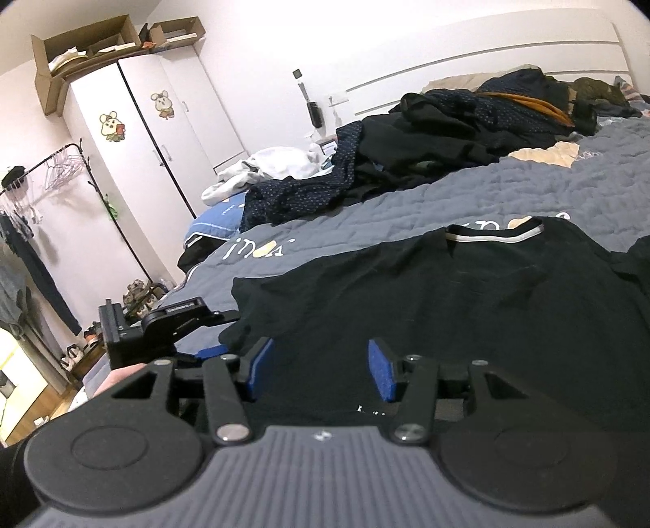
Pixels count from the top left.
Looking from the camera, how much further away is the black clothes rack near [91, 176] than the grey quilted bedspread near [508, 191]? Give it in cm.
Answer:
112.9
Is the white headboard near [484, 50] less than 200 centimetres away from where the picture was taken?
Answer:
yes
What's the range from the camera to the white wardrobe near [163, 134]? Give it in cm.
Answer:
177.6
Range to pixel [555, 310]? Give it in cm.
Answer:
23.5
From pixel [464, 37], how far is pixel [132, 271]? Give it in cm.
Answer:
266.0
What depth does the camera see pixel [326, 371] at? Give it in cm.
Answer:
31.3
What is the depth value of pixel [132, 271]? Give it in cm.
Answer:
200.3
